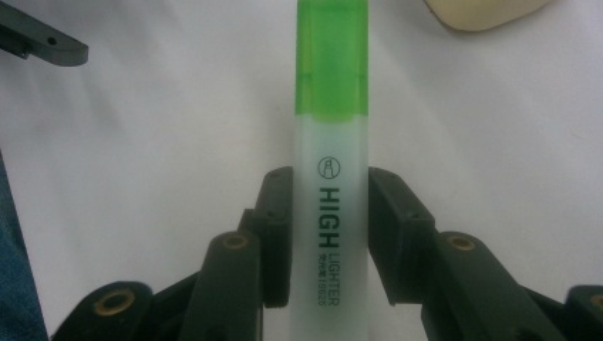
* **closer to viewer pixel <151, 84> vs pixel <312, 188>:** Pixel <312, 188>.
* **the green highlighter depth (from camera):** 3.2 inches.
